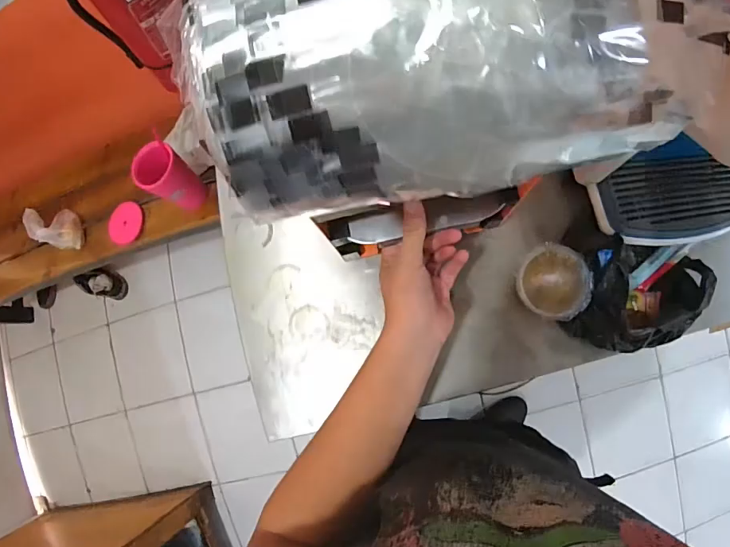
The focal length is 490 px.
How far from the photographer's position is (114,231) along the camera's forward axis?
113.6cm

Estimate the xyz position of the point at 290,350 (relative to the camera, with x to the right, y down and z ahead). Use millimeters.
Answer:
(-106, 103, 672)

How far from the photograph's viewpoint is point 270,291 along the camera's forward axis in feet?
2.235

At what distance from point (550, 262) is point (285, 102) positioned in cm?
47.5

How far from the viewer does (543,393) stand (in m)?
1.391

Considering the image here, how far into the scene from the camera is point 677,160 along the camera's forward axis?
557 mm

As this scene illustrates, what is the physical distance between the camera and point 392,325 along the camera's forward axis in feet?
1.455

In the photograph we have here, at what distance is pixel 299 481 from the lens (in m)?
0.411

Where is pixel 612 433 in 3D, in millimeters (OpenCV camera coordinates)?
(779, 515, 1365)

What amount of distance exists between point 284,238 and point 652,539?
580mm

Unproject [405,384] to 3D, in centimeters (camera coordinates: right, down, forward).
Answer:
(3.5, 9.9, 43.0)

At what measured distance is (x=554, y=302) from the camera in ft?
1.816

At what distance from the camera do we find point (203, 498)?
1.396 metres

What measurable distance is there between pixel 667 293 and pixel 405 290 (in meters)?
0.425

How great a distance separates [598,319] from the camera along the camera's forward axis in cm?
59.0
